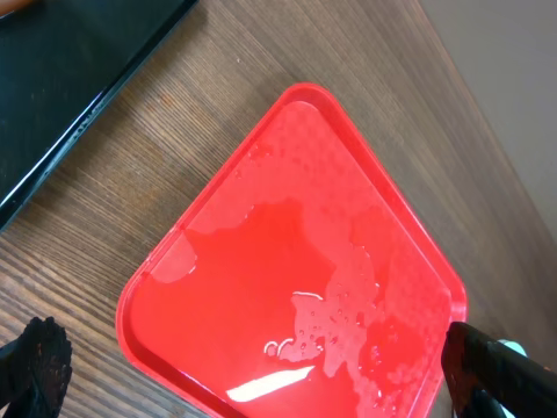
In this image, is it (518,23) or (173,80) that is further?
(518,23)

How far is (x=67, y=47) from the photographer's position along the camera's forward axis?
0.25m

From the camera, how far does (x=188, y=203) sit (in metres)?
0.30

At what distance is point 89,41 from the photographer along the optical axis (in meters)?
0.26

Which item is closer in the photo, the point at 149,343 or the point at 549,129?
the point at 149,343

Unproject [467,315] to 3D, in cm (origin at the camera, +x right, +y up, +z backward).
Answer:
(27.2, -15.4, -55.8)

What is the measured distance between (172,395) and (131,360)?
0.06 meters

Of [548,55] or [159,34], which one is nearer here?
[159,34]

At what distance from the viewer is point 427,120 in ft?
1.65

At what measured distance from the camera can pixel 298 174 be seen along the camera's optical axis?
0.37 m

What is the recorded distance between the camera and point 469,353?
0.09 m

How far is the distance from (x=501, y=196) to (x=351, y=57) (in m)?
0.37

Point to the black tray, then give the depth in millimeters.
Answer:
(0,127), 225 millimeters

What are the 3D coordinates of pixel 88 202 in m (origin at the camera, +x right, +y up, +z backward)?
(-0.135, 0.005, -0.259)

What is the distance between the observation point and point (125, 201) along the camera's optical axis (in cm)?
27.5

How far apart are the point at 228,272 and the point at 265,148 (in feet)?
0.38

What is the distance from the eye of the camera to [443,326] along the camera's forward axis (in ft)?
1.70

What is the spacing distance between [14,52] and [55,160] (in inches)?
2.85
